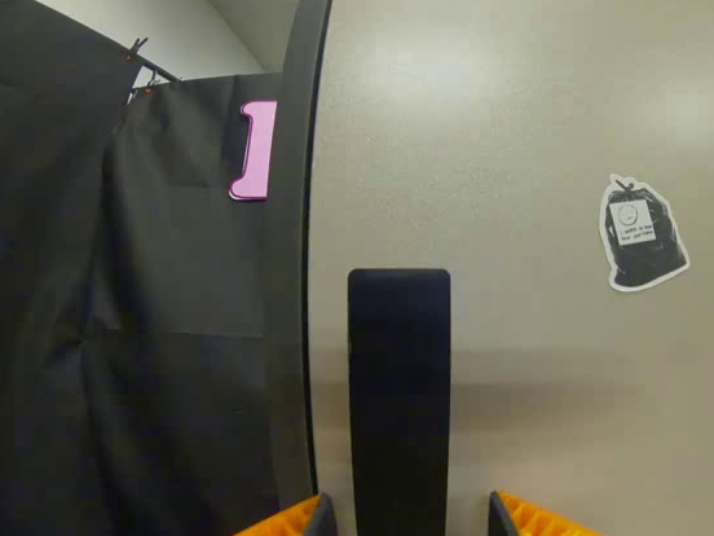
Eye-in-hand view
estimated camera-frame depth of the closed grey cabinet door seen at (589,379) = 13 cm
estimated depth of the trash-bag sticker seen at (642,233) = 14 cm
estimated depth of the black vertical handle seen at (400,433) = 13 cm
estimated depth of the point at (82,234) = 91 cm
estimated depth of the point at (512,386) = 14 cm
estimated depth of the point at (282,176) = 16 cm
